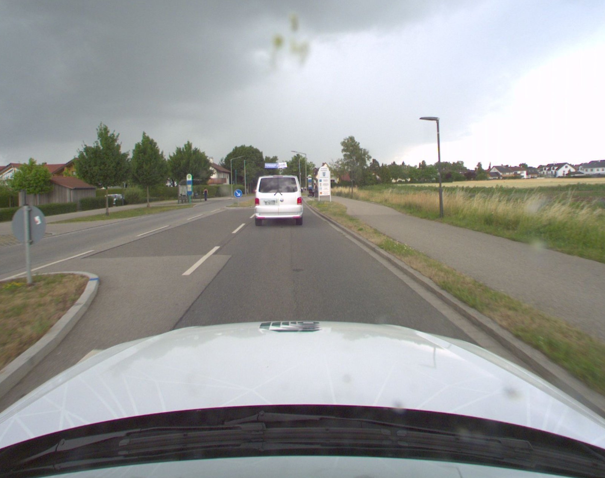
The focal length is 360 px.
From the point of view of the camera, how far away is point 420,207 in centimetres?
1841

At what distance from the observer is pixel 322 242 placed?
32.3 feet

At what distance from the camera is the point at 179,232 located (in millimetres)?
12455

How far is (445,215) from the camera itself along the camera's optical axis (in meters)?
15.0

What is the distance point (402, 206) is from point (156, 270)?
17795 millimetres

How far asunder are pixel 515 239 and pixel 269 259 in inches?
256

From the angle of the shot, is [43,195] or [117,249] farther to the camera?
[43,195]

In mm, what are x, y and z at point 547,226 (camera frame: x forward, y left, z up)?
(10147, -6504, 388)

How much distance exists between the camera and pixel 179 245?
383 inches

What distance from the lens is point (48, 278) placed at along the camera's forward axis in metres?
5.80

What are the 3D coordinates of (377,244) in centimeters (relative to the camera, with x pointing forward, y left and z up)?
(891, -177, -8)

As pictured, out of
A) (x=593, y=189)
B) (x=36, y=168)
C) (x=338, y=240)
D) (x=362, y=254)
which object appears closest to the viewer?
(x=362, y=254)

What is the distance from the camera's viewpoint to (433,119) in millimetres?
14273

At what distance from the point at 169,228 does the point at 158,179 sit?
67.2 feet

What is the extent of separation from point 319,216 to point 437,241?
895 centimetres

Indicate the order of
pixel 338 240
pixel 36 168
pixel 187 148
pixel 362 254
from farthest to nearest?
pixel 187 148, pixel 36 168, pixel 338 240, pixel 362 254

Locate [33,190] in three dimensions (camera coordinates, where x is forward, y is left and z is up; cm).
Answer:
(3061, 2372, 419)

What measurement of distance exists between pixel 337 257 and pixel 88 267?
4946mm

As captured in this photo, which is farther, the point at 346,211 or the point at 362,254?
the point at 346,211

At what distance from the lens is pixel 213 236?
36.9ft

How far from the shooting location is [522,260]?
7397 mm

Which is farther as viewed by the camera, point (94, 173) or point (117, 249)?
point (94, 173)

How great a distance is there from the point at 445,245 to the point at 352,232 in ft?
9.20
